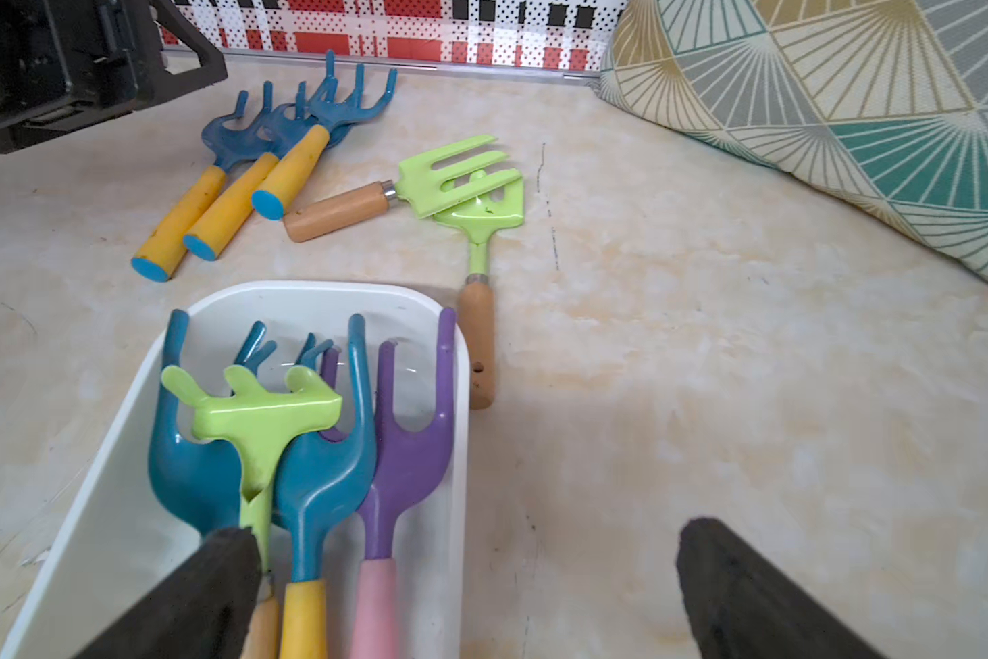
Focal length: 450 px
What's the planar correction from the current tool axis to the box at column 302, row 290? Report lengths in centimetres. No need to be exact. left by 9 cm, down by 2 cm
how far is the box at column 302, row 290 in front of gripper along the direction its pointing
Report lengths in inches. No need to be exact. 7 in
